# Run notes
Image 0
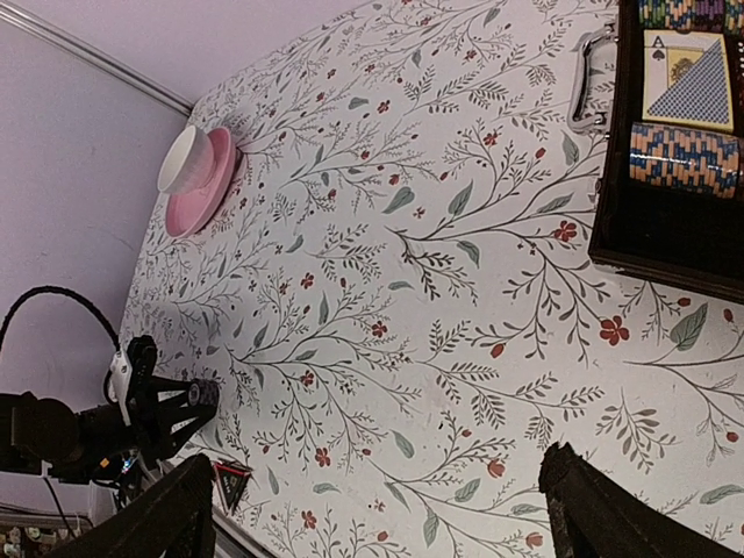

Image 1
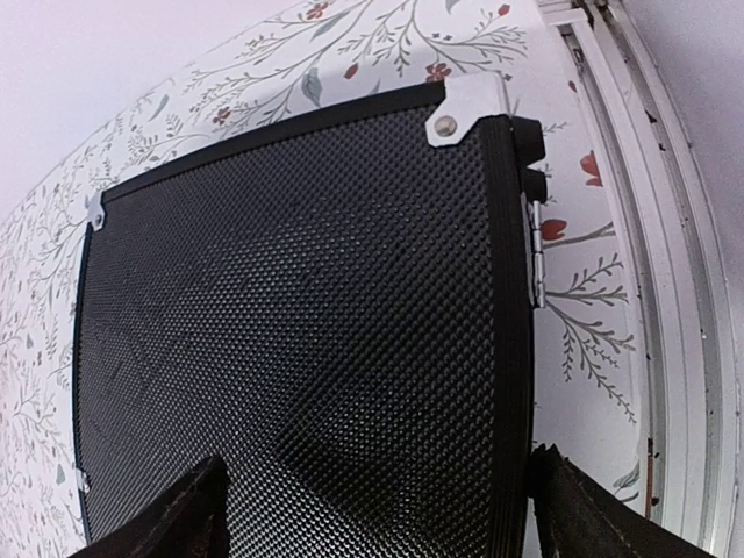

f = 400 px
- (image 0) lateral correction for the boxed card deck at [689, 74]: right
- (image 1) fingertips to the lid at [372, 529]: 30 mm
